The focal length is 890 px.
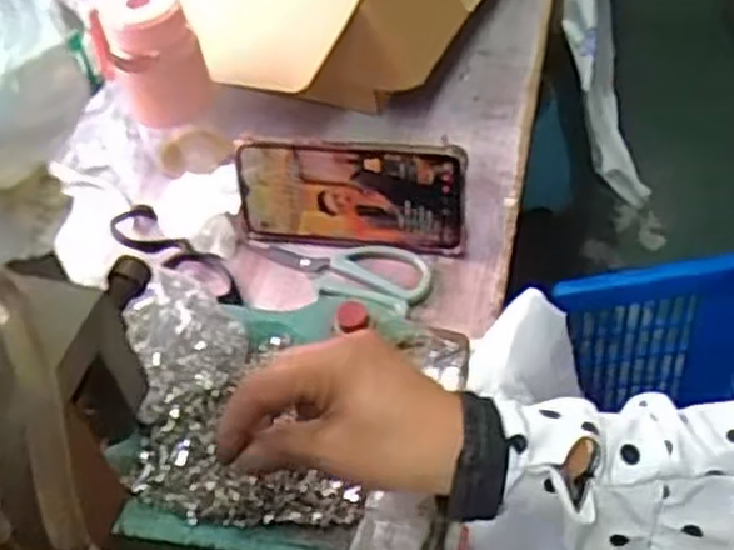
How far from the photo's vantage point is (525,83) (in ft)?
2.495

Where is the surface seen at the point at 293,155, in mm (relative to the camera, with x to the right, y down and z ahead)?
(-52, -84, 625)

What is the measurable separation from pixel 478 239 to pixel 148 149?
11.53 inches

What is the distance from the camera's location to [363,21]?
693 millimetres

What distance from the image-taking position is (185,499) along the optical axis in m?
0.451

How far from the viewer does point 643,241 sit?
165.8 cm

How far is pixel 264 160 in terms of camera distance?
2.076 ft

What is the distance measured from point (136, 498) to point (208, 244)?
9.75 inches

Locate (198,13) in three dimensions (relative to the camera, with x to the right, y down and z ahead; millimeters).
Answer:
(-139, -215, 735)

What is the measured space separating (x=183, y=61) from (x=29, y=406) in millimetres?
502

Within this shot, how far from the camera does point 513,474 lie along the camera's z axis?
371 mm

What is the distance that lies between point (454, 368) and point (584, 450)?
12.7 centimetres

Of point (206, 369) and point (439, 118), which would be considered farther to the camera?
point (439, 118)

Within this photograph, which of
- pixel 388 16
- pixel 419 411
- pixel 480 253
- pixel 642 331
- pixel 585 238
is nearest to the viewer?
pixel 419 411

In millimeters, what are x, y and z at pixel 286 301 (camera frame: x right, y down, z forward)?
(-58, 19, 642)

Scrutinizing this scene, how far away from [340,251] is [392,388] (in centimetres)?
27.5

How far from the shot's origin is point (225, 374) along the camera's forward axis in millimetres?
492

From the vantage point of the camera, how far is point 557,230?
168.9 centimetres

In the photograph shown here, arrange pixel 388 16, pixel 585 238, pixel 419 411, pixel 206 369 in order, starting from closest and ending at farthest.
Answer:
pixel 419 411 → pixel 206 369 → pixel 388 16 → pixel 585 238

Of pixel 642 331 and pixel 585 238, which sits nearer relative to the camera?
pixel 642 331

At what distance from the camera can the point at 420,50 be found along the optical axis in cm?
86.6

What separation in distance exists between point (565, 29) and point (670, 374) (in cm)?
48.7

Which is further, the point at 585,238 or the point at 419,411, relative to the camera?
the point at 585,238
